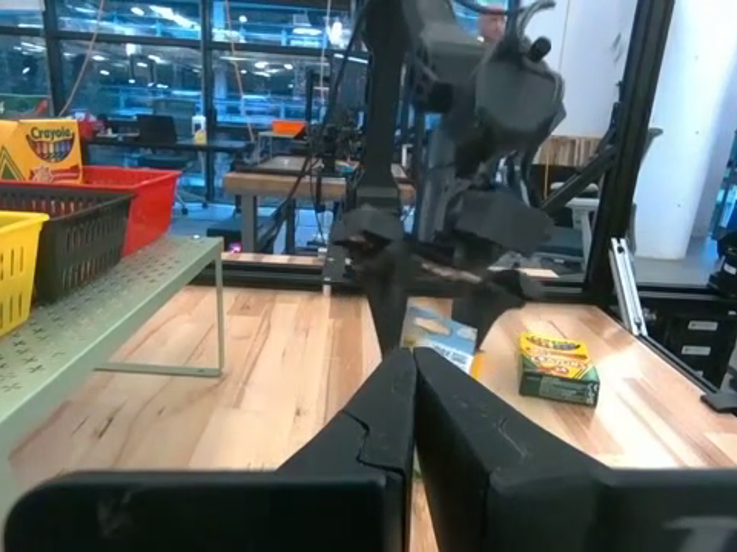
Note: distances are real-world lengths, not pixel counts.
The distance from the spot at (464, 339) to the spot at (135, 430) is 276 mm.
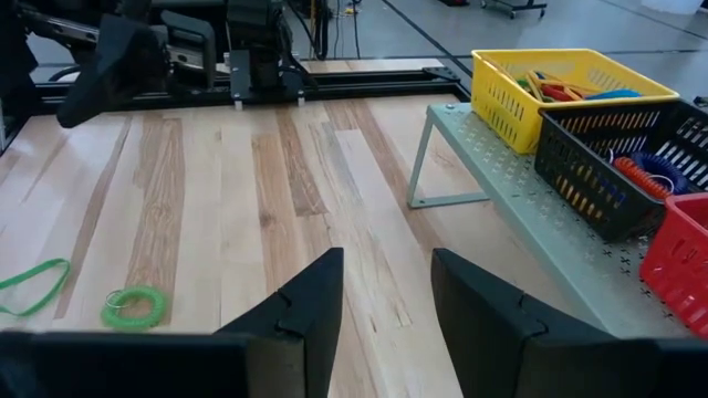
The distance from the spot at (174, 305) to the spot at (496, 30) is 4450 mm.
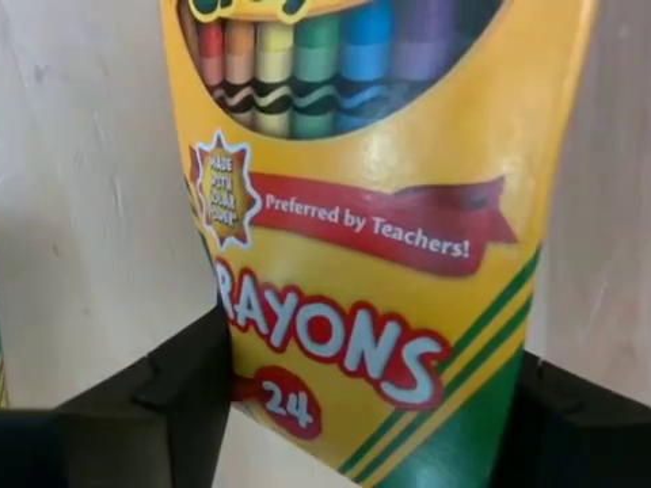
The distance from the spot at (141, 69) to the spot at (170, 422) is 88 mm.
